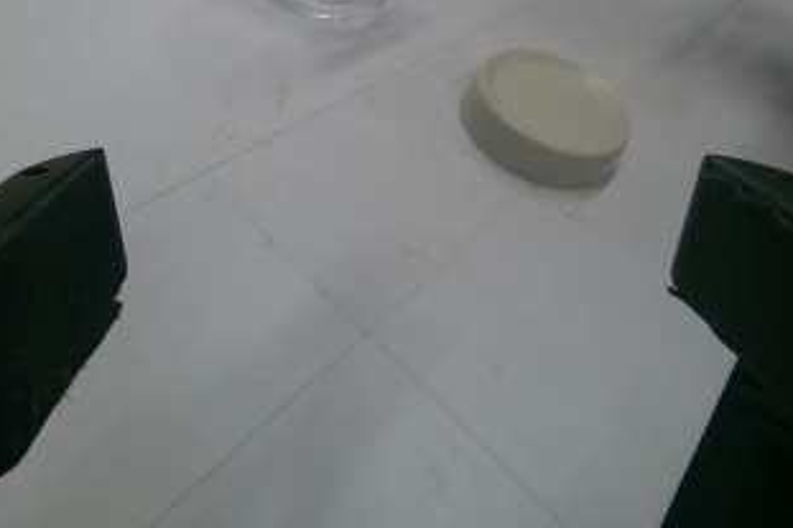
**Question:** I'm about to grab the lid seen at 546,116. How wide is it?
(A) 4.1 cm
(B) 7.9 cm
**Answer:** (B)

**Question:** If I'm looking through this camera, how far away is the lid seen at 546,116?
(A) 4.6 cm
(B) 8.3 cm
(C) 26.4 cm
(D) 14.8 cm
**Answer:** (C)

